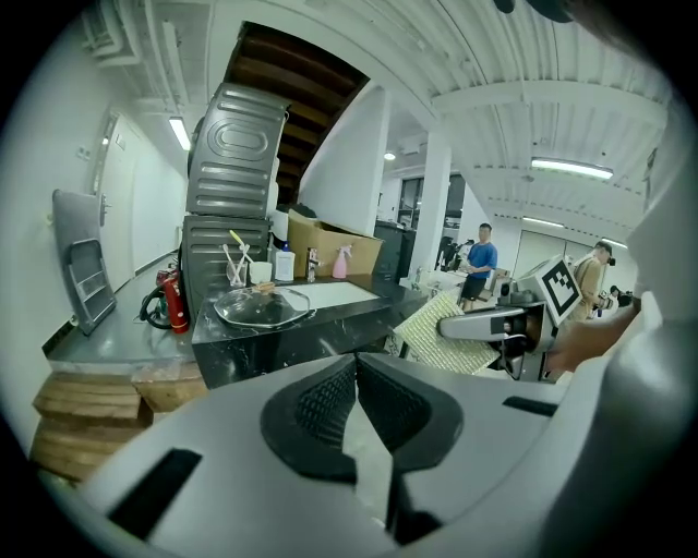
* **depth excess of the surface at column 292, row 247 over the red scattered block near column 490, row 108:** No red scattered block in this image.
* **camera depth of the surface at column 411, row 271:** 79.7 in.
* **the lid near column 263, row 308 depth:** 18.4 in.
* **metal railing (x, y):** Not in view.
